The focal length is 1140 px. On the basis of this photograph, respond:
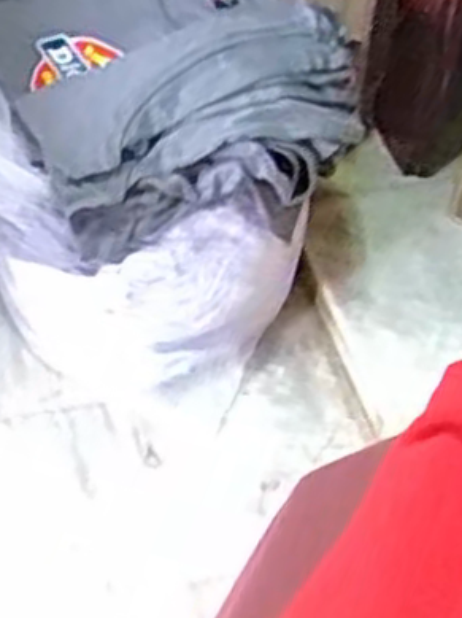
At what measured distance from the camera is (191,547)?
4.659ft

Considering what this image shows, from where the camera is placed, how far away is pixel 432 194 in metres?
1.819

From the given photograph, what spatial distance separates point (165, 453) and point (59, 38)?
57.9 centimetres

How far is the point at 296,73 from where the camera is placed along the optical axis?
1.417m

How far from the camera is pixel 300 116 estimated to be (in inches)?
54.28

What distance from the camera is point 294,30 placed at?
56.55 inches

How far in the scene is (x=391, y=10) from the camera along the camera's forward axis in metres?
1.752

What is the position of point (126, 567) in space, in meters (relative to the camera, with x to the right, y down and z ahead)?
(-0.128, 0.315, 1.387)

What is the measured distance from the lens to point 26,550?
4.589 feet

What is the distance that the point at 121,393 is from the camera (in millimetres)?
1542

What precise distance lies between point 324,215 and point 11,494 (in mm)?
632

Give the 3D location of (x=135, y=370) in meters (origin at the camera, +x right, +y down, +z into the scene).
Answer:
(-0.128, 0.083, 1.534)

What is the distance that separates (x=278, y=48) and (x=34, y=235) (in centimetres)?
38.6

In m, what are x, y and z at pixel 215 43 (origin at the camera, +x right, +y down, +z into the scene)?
(-0.020, -0.328, 1.414)

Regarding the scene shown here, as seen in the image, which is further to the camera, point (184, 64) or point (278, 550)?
point (184, 64)

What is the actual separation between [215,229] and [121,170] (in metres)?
0.150

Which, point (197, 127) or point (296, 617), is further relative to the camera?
point (197, 127)

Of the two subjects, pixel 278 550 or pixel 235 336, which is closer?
pixel 278 550

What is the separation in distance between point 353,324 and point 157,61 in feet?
1.481

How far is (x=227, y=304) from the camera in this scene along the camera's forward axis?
1508mm

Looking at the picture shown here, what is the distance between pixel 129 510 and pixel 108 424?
122 millimetres

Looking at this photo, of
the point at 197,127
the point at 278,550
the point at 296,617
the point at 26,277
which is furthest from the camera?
the point at 26,277

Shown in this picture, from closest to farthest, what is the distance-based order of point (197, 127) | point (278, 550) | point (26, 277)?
point (278, 550)
point (197, 127)
point (26, 277)
